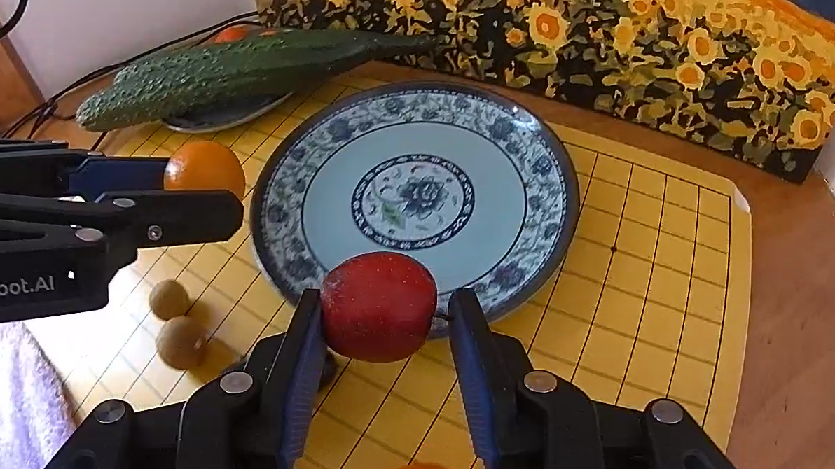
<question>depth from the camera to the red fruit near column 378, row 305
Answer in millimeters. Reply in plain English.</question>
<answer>The red fruit near column 378, row 305 has a depth from the camera of 103 millimeters.</answer>
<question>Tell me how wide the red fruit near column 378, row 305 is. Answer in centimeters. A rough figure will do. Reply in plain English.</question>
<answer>The width of the red fruit near column 378, row 305 is 3 centimeters.</answer>
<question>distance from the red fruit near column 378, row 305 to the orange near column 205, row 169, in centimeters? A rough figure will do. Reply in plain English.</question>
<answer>The distance of the red fruit near column 378, row 305 from the orange near column 205, row 169 is about 9 centimeters.</answer>
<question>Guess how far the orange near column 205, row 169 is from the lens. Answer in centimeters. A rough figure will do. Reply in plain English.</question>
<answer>The distance from the camera to the orange near column 205, row 169 is 15 centimeters.</answer>
